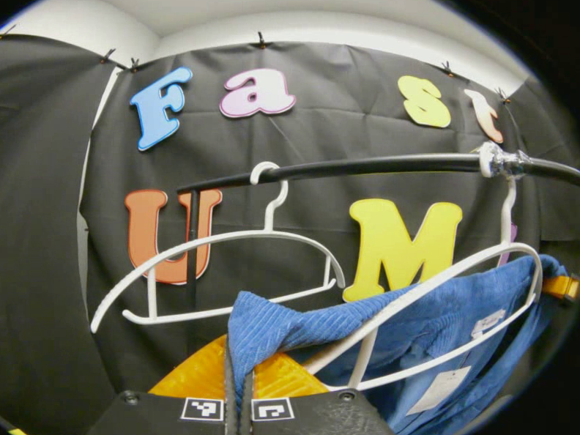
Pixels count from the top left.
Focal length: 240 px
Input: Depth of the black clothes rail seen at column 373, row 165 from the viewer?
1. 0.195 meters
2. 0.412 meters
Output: 1
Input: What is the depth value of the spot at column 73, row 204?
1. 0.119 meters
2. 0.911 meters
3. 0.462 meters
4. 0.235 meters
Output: 3
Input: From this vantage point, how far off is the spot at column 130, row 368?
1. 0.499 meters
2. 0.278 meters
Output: 1
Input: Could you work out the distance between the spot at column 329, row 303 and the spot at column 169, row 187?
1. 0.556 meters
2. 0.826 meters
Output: 1
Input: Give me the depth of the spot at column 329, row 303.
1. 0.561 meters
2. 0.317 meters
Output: 1
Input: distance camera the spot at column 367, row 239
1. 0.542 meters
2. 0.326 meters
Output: 1
